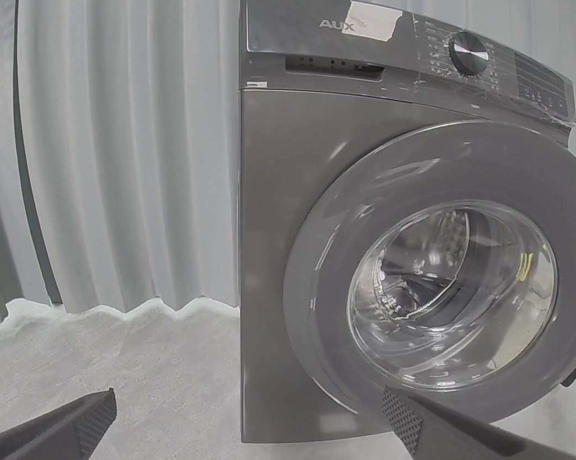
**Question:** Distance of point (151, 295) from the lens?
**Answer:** Approximately 103.1 cm.

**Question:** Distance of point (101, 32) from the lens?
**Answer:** Approximately 64.7 cm.

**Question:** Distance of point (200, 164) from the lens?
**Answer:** Approximately 86.0 cm.

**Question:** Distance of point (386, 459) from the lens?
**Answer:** Approximately 54.6 cm.

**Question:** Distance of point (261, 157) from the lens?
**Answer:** Approximately 34.4 cm.

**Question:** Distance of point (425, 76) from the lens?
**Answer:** Approximately 32.9 cm.

